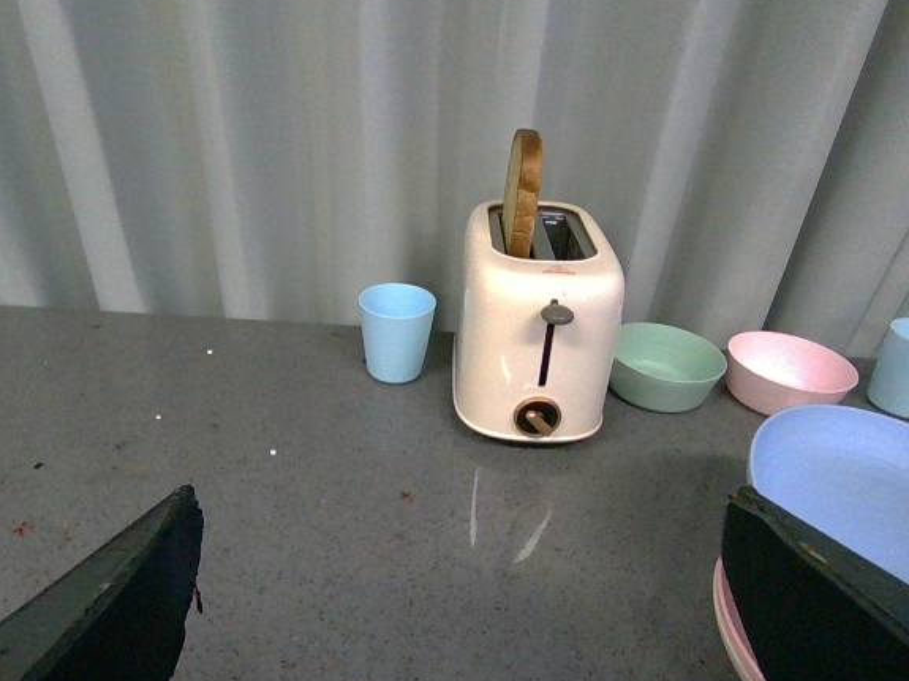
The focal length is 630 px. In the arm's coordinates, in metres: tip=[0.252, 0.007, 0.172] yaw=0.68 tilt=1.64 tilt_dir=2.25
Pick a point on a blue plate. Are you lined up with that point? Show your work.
Blue plate: at (830, 463)
Spot straight below the gripper: below the picture
Error right in the picture ≈ 0.274 m
Error up in the picture ≈ 0.258 m
Picture right, in the arm's axes = (cos(yaw), sin(yaw)) = (cos(0.68), sin(0.68)) = (0.778, 0.629)
Picture up, in the arm's axes = (-sin(yaw), cos(yaw)) = (-0.629, 0.778)
Move = error right * picture right + error up * picture up = 0.274 * (0.778, 0.629) + 0.258 * (-0.629, 0.778) = (0.051, 0.373) m
Target = tip + move = (0.252, 0.007) + (0.051, 0.373) = (0.303, 0.380) m
Length of the move = sqrt(0.051^2 + 0.373^2) = 0.376 m
Lined up (within 0.02 m)? 0.376 >= 0.02, so no
